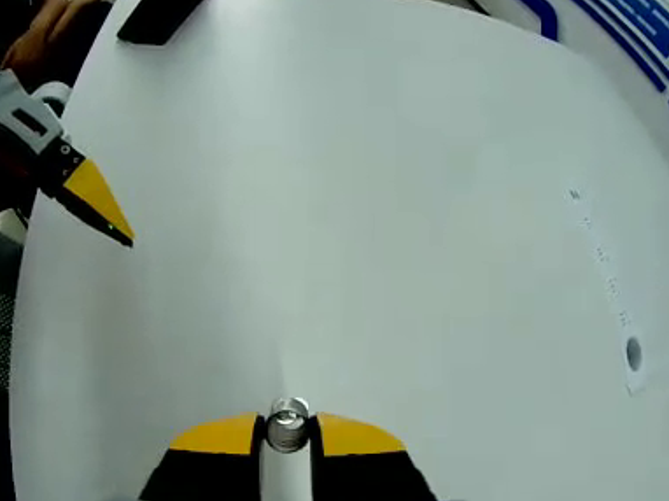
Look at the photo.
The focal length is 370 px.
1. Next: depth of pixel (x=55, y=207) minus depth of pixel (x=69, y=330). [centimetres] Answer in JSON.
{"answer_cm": 3.5}
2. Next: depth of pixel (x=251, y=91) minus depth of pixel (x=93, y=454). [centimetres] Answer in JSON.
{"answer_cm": 17.1}
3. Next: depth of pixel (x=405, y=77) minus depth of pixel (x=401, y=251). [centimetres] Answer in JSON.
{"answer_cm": 11.9}
